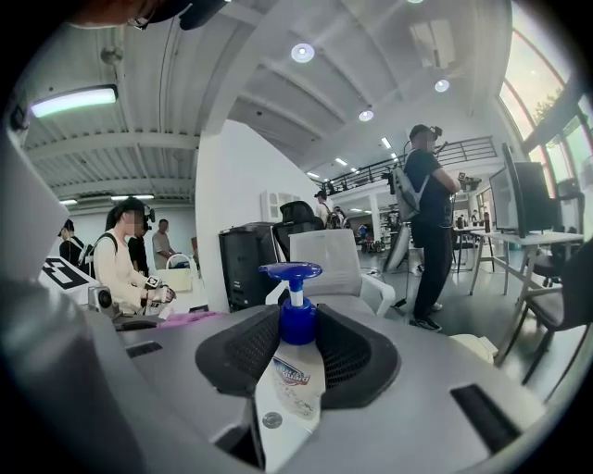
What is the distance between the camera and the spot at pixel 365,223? I'd say 544.5 cm.
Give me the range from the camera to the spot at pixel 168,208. Somewhere near 309.1 cm.
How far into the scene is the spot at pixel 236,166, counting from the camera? 240.2 cm, roughly.
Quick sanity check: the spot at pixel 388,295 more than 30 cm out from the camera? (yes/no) Yes
